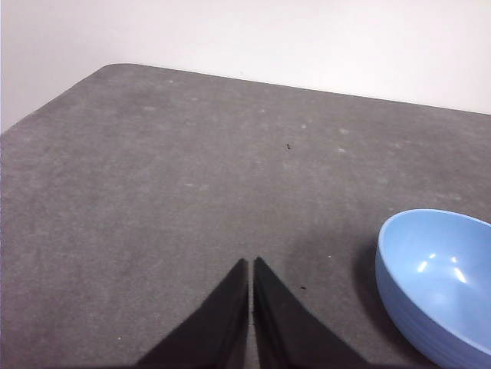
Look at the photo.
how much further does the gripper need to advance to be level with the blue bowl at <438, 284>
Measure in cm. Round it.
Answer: Around 13 centimetres forward.
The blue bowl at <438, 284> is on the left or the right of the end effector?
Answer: Right, that's it.
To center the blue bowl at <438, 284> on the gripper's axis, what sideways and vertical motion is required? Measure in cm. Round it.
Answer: Move 15 centimetres right and 10 centimetres down.
